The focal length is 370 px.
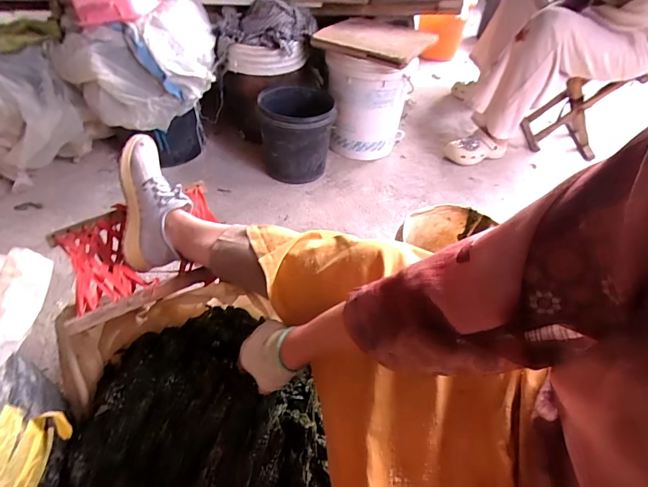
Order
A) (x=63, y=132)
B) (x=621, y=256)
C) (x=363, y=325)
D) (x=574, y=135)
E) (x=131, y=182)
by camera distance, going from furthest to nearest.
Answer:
(x=574, y=135)
(x=63, y=132)
(x=131, y=182)
(x=363, y=325)
(x=621, y=256)

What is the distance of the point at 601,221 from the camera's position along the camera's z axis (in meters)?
0.218

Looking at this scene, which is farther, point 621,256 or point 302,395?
point 302,395

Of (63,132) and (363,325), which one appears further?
(63,132)

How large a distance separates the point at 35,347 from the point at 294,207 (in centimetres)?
73.1

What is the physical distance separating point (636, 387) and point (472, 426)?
0.209m

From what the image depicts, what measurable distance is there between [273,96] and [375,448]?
1176 millimetres

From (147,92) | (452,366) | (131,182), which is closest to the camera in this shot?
(452,366)

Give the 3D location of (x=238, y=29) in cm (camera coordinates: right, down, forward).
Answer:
(-30.1, -74.9, 130.4)

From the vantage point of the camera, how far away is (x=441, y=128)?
1.736 m

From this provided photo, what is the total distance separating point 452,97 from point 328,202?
1167mm

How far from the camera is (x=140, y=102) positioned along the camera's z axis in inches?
42.25

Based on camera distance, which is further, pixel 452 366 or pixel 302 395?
pixel 302 395

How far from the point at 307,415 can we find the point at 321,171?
879 mm

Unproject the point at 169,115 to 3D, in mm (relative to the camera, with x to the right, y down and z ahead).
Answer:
(-478, -395, 1152)

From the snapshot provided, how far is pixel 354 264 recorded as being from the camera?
50.0 cm

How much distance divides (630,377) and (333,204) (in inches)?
39.33

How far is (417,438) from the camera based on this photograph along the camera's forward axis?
1.395 ft

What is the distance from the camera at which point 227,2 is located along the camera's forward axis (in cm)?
150.4

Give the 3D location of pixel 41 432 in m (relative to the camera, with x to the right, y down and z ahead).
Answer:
(-0.380, 0.254, 0.500)

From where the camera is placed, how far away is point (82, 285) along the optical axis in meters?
0.615

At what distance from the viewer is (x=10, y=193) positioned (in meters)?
1.159

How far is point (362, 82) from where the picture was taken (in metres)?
1.264
